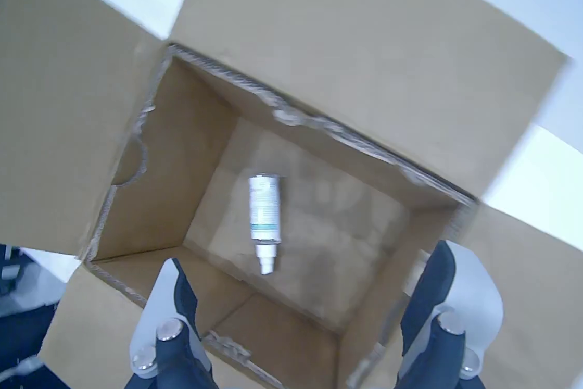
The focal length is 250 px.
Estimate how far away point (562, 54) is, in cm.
16.8
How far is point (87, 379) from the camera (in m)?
0.229
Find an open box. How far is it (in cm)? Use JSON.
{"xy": [354, 36], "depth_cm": 18.7}
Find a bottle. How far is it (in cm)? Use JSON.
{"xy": [263, 214], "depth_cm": 33.3}
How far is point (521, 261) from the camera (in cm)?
18.8
